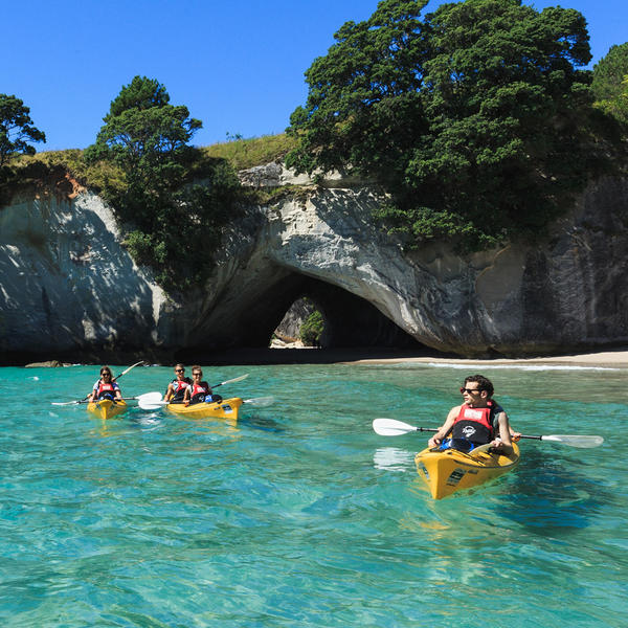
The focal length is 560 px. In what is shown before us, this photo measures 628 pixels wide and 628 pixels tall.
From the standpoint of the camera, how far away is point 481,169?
67.3ft

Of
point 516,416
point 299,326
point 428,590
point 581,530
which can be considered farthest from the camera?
point 299,326

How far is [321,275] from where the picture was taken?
26172 mm

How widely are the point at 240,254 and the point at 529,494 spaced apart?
21.2 metres

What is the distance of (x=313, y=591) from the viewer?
169 inches

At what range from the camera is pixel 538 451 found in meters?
8.65

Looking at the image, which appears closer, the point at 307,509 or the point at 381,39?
the point at 307,509

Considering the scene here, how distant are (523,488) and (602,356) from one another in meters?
16.5

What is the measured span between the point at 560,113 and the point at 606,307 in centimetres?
791

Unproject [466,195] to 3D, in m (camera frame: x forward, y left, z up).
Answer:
(21.23, -5.75, 4.49)

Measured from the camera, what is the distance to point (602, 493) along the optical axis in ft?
21.1

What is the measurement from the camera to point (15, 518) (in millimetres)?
5801

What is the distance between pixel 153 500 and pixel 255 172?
21.6 m

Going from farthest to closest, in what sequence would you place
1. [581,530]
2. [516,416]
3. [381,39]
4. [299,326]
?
[299,326] > [381,39] > [516,416] > [581,530]

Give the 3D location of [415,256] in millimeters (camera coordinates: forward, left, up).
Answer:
(23531, -4228, 2388)

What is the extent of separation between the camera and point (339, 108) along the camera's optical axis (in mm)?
21922

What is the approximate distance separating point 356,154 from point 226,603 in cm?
1980

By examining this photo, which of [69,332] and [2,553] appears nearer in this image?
[2,553]

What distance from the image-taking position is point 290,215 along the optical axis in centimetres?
2550

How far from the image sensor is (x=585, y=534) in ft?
17.3

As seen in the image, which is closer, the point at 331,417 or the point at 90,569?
the point at 90,569

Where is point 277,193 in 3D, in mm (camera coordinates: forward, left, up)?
(25562, 1642, 5497)

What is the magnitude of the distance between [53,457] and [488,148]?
57.2 ft
